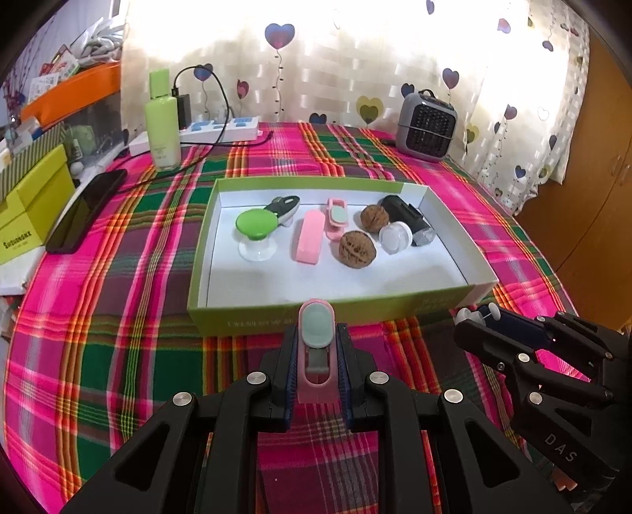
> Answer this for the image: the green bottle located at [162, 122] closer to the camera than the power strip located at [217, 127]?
yes
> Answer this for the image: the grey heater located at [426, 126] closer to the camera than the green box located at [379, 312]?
no
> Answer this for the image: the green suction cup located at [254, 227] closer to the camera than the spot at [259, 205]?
yes
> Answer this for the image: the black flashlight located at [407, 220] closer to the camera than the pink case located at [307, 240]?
no
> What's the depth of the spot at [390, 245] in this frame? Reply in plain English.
The spot at [390, 245] lies at roughly 21.4 centimetres from the camera.
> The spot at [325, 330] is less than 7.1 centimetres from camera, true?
no
